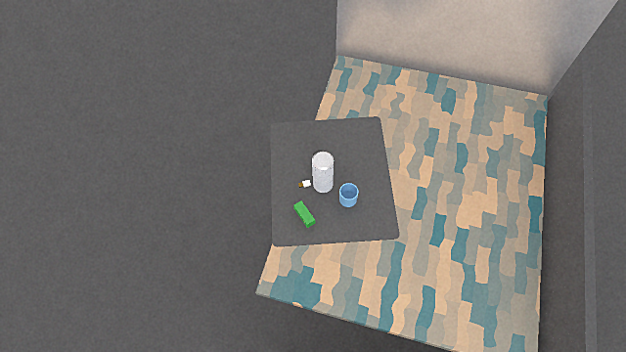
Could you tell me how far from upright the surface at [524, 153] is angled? ~90°
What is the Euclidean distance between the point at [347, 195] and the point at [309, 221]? ~129 mm
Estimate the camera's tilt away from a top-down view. ~28°
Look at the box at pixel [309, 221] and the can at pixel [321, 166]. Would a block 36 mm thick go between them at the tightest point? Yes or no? yes
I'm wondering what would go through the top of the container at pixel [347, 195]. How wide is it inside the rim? ~43 mm
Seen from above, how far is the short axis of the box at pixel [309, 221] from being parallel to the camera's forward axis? ~57°
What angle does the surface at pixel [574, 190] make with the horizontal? ~90°
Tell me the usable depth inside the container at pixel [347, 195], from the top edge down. ~39 mm
